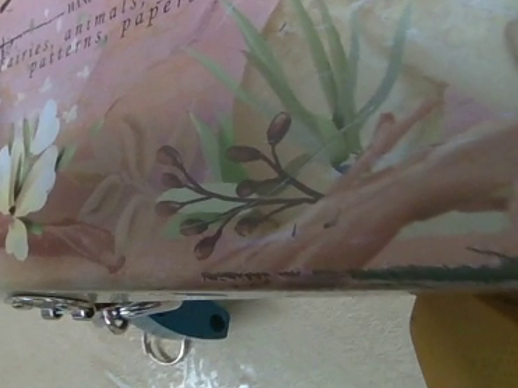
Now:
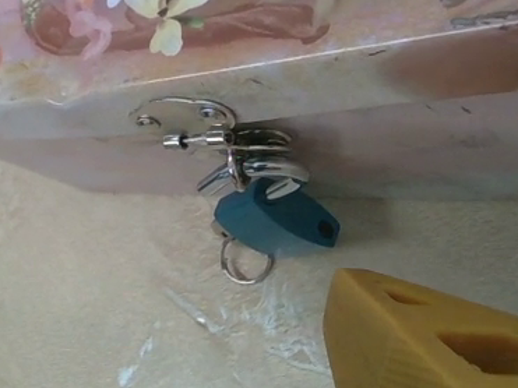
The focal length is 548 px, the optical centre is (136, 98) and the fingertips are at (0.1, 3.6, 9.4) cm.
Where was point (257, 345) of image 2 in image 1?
out of view
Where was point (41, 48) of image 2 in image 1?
out of view
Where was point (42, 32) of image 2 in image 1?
out of view
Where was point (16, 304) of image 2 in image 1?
out of view
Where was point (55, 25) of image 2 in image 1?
out of view
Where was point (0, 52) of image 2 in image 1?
out of view
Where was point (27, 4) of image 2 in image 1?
out of view
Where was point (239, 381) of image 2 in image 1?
out of view
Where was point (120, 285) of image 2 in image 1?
[68, 371]
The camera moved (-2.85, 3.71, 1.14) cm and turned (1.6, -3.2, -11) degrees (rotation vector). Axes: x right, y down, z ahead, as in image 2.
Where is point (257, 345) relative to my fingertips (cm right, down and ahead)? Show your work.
In image 1: out of view, so can't triangulate
Estimated depth ≈ 15.2 cm
Right of the camera = (x − centre x) × depth / focal length = (257 − 136) × 15.2 / 548 = 3.4 cm
Down from the camera = (y − centre y) × depth / focal length = (345 − 98) × 15.2 / 548 = 6.9 cm
From the fingertips = (right, down, depth) − fingertips = (3.4, 6.9, 15.2) − (0.1, 3.6, 9.4) = (3.3, 3.3, 5.8) cm
Between the fingers? no
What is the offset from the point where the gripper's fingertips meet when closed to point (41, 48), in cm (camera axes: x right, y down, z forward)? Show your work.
In image 1: out of view, so can't triangulate
Estimated depth ≈ 12.4 cm
Right of the camera = (x − centre x) × depth / focal length = (41 − 136) × 12.4 / 548 = -2.1 cm
Down from the camera = (y − centre y) × depth / focal length = (48 − 98) × 12.4 / 548 = -1.1 cm
From the fingertips = (right, down, depth) − fingertips = (-2.1, -1.1, 12.4) − (0.1, 3.6, 9.4) = (-2.2, -4.7, 3.0) cm
Between the fingers? no
